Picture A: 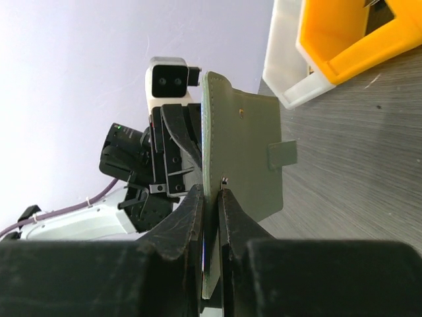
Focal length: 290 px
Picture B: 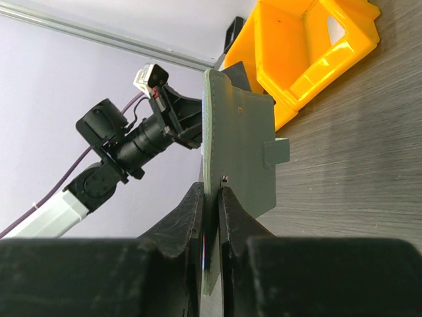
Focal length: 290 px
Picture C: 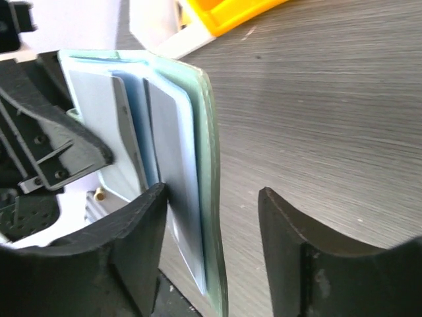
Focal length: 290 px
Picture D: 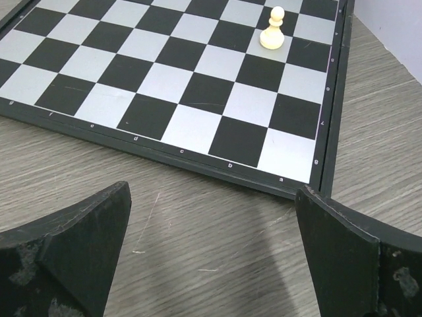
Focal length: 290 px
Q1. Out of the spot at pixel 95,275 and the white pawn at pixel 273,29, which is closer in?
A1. the spot at pixel 95,275

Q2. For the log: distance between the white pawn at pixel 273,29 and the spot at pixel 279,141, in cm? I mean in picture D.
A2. approximately 11 cm

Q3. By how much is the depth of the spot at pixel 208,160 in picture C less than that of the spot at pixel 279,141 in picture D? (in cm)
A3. 10 cm

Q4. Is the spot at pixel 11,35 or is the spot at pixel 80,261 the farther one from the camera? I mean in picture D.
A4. the spot at pixel 11,35

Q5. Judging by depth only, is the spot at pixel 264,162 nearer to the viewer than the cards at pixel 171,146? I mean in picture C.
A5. nope

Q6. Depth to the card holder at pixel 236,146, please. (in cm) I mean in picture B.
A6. approximately 16 cm

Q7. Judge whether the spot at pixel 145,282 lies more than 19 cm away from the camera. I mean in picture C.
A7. nope

